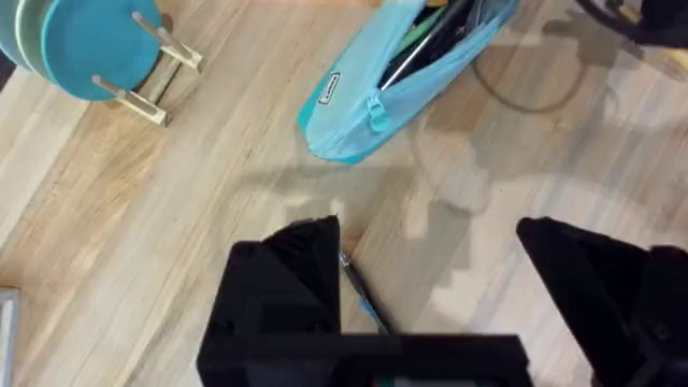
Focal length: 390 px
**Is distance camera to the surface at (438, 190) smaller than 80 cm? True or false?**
true

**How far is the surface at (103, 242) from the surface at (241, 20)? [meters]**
0.273 m

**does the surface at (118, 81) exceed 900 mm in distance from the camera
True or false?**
false

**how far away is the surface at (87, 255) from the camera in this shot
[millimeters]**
405 mm

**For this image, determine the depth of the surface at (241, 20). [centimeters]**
41.6 cm

